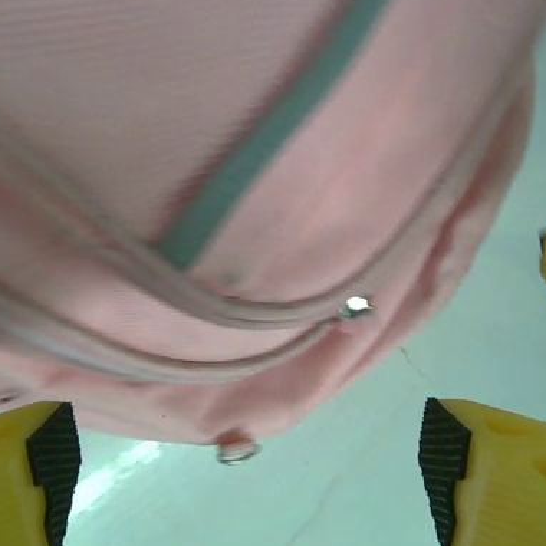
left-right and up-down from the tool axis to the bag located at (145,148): Left by 0.022 metres / up by 0.034 metres
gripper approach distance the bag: 0.045 metres
